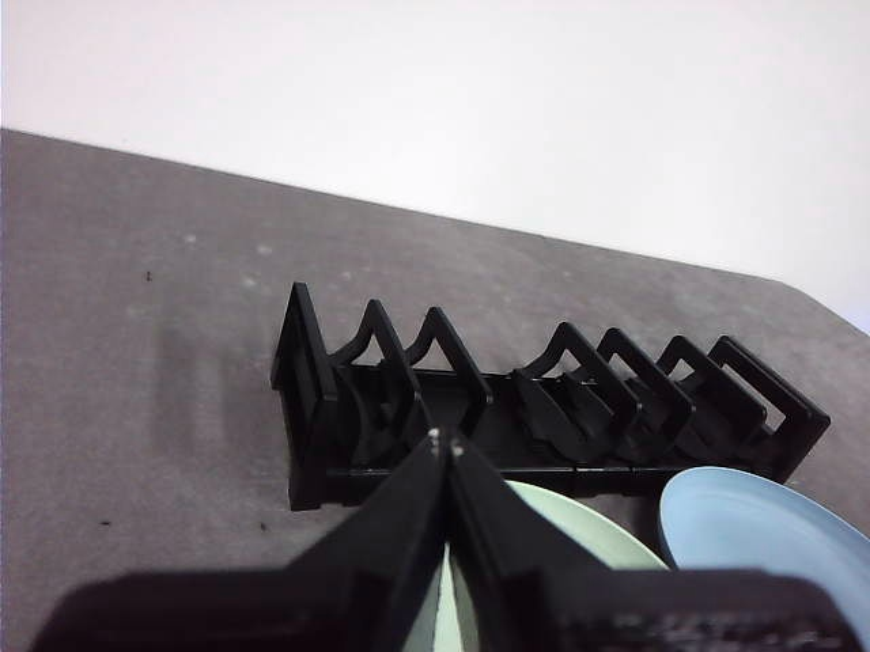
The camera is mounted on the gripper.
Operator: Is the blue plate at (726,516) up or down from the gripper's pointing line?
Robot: down
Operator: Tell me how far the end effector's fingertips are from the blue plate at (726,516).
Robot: 0.403 m
